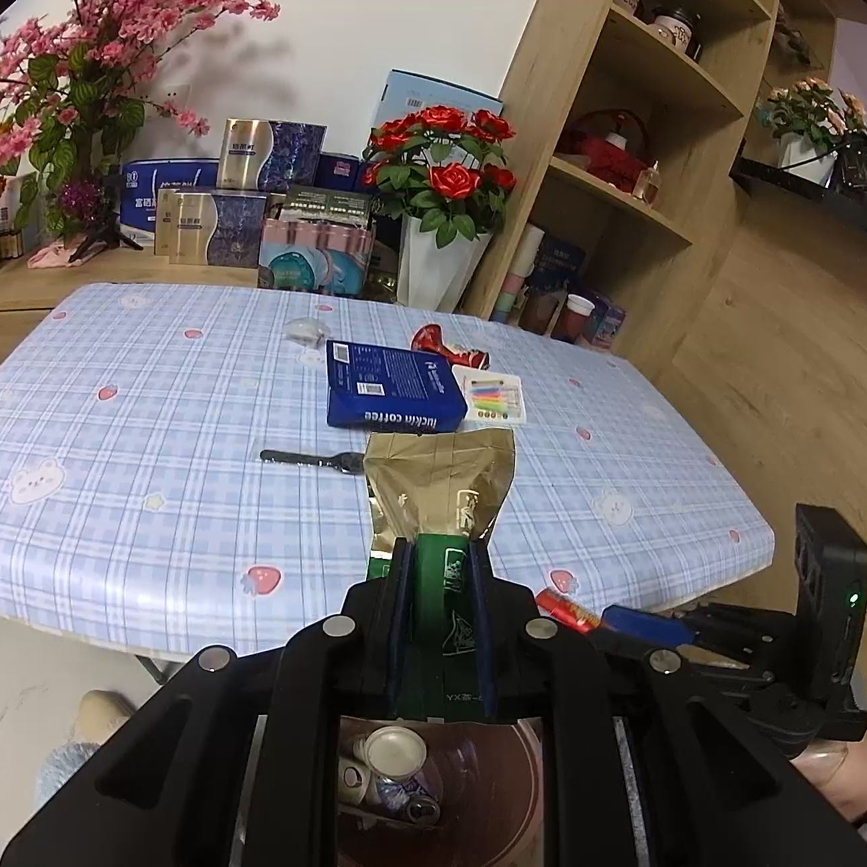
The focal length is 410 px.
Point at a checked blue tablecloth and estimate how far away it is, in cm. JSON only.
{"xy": [139, 467], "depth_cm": 29.4}
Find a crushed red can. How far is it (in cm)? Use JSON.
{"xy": [435, 343], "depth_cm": 52.6}
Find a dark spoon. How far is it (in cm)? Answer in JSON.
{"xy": [313, 459], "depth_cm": 36.9}
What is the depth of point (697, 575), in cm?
41.4
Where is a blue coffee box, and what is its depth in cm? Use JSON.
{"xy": [389, 394], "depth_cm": 41.8}
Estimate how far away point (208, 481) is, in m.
0.31
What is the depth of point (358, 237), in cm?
63.0
